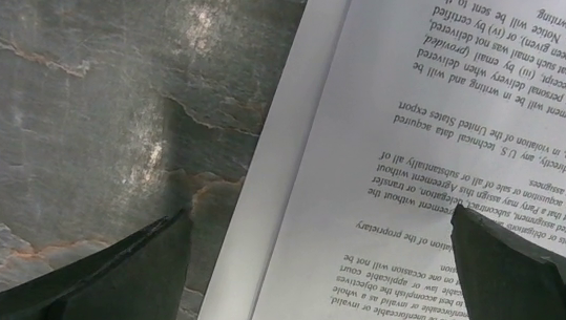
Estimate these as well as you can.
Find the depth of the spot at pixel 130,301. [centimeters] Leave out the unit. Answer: 10.6
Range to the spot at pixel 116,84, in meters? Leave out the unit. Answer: 0.142
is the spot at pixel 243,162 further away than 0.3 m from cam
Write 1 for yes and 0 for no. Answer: 0
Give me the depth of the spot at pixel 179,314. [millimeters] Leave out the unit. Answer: 167
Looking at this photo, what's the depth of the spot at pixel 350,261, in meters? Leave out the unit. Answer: 0.160
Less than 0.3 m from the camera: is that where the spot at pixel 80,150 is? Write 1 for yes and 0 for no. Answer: 1
